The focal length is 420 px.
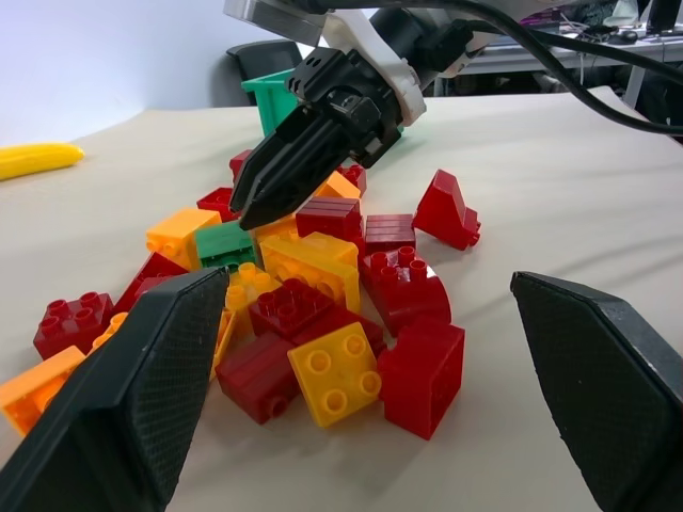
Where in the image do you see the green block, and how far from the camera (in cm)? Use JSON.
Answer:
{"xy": [223, 242], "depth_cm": 25.6}

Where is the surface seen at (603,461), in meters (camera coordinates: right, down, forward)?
(0.044, 0.034, 0.070)

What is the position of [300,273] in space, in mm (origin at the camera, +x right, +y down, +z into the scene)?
(-22, 9, 233)

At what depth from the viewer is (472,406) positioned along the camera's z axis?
183 millimetres

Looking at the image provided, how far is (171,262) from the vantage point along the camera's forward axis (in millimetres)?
262

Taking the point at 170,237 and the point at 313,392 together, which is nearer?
the point at 313,392

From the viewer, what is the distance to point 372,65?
0.687 feet

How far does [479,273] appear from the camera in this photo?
0.268m

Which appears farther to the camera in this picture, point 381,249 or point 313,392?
point 381,249

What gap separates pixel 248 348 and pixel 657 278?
0.776 feet

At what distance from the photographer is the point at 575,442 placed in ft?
0.254

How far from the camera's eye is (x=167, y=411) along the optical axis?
68 mm

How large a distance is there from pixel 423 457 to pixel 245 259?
15.0cm

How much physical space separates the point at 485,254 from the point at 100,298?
0.239 metres

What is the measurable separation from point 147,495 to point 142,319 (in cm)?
2.8

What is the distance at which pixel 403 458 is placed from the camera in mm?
165

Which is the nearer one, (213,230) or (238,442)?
(238,442)

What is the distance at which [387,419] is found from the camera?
178 mm
